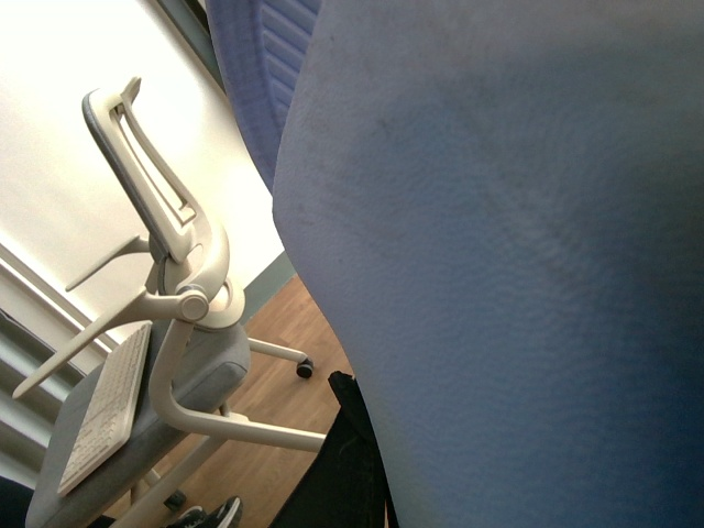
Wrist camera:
(1) Please verify whether the lens is less than 0.1 meters from pixel (491,440). True or false?
Solution: True
(2) How distant is pixel (492,54) from pixel (475,65)?
Solution: 0.003 meters
(3) How far back from the lens is pixel (452,307)?
Solution: 0.070 meters
(4) Is the camera more than 0.04 meters away from pixel (492,54)? True or false?
Solution: True
(5) How long would a straight line from pixel (491,440) to pixel (452,307) be?
Solution: 0.020 meters
